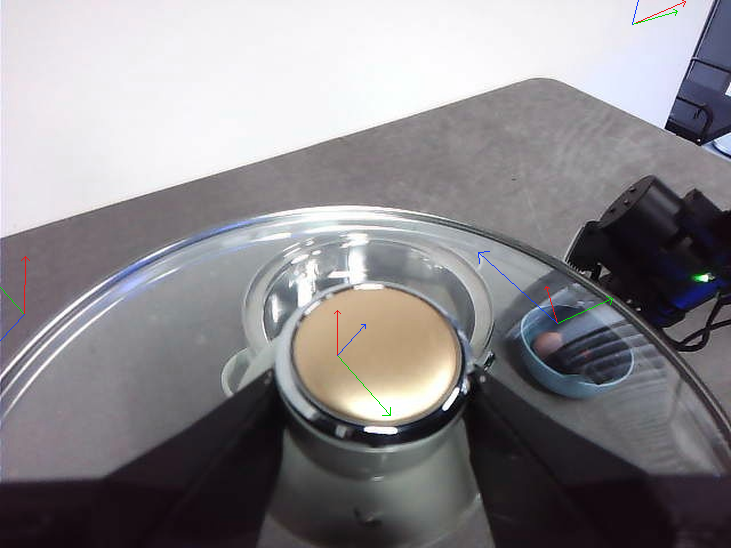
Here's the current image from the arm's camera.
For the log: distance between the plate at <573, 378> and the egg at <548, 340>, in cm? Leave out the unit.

4.5

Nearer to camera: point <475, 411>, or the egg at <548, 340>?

point <475, 411>

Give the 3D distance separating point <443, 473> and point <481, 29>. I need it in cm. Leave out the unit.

105.4

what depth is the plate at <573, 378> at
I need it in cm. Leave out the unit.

52.9

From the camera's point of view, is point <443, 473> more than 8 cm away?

Yes

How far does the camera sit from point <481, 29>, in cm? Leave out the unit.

101.0

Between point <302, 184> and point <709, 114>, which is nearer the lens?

point <302, 184>

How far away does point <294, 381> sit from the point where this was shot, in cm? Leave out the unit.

10.2

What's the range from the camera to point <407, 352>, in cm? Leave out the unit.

10.7

